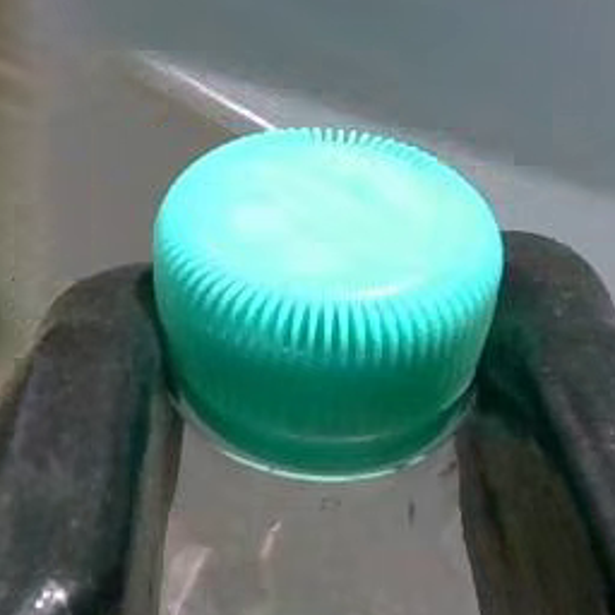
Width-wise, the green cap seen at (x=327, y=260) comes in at 3 centimetres.
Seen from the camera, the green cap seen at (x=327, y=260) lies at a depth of 8 centimetres.
